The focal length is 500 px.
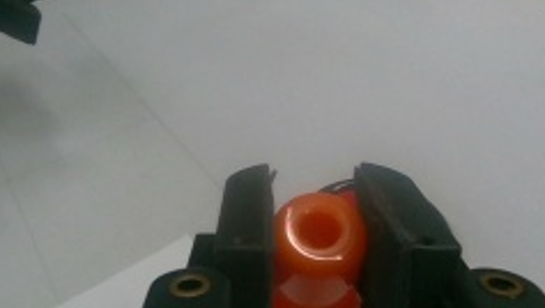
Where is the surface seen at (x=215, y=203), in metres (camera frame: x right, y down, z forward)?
(-0.029, 0.025, 0.252)

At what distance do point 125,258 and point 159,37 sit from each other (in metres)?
0.213

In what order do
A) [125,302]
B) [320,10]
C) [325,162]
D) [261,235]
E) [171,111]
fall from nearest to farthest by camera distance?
[261,235]
[125,302]
[325,162]
[171,111]
[320,10]

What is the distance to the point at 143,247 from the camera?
9.23 inches

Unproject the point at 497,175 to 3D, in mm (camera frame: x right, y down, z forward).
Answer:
(112, 11, 248)

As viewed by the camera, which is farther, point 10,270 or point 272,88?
point 272,88

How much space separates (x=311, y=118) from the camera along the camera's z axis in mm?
298

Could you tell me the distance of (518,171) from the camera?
249 mm

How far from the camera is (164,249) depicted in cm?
23.2

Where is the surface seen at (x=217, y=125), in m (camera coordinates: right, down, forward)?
(-0.033, -0.017, 0.301)

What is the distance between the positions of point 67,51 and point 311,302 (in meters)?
0.354

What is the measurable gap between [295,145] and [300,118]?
0.084 ft

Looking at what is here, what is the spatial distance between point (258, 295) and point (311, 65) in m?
0.280

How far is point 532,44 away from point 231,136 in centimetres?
21.0

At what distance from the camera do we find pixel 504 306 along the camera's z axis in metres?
0.065

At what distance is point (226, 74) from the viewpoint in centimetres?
34.3

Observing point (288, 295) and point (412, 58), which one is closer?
point (288, 295)

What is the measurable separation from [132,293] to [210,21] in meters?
0.251

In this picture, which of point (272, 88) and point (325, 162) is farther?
point (272, 88)

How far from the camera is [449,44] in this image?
1.130ft

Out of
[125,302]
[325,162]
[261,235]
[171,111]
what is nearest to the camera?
[261,235]

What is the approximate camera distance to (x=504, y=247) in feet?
0.705

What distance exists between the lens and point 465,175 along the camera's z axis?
250 millimetres
